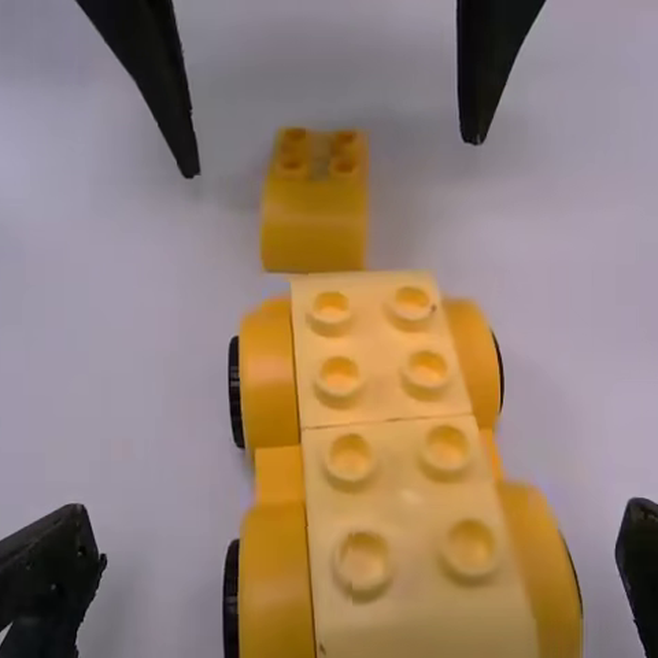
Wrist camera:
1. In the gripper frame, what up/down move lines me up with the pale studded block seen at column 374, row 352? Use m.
Up by 0.024 m.
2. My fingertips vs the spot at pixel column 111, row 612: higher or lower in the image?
Higher.
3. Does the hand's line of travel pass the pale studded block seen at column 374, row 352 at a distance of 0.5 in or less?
Nope
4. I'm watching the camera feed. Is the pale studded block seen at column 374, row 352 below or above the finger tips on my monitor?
Above.
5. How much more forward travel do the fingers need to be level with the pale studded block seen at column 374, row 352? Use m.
Roughly 0.023 m.
